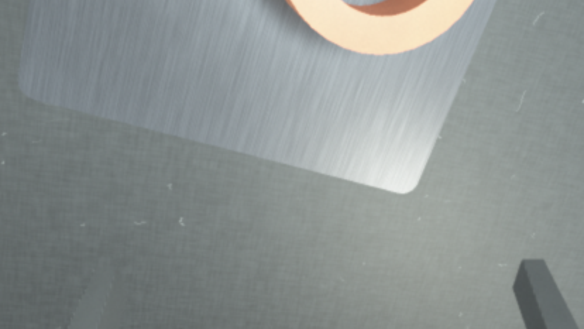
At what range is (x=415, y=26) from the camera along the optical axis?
307 mm

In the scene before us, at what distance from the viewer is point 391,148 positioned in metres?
0.385

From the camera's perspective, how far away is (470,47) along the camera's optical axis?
366 millimetres

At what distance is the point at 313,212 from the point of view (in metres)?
0.397

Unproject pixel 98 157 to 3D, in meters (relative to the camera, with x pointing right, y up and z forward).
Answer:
(-0.120, 0.004, 0.361)

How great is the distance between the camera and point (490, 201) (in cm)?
41.4

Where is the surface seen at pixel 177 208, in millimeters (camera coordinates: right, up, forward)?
(-76, -29, 381)

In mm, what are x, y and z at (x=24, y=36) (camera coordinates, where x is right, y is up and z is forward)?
(-148, 71, 329)

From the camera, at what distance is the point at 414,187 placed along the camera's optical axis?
1.309 feet

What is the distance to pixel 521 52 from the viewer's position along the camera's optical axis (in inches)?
14.70

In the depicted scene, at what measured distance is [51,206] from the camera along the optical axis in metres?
0.369

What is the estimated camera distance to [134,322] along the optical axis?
410 mm
